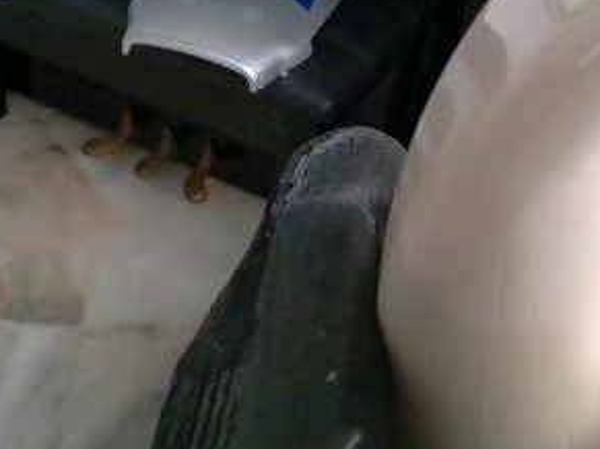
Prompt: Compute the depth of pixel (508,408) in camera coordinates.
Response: 2.4 inches

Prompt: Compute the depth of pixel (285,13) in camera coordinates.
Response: 28.8 inches

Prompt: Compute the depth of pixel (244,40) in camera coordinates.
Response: 27.5 inches

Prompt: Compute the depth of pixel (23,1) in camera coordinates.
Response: 30.4 inches

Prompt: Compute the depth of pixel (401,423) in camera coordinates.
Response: 2.6 inches

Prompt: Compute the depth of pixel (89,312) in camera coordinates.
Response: 41.9 inches

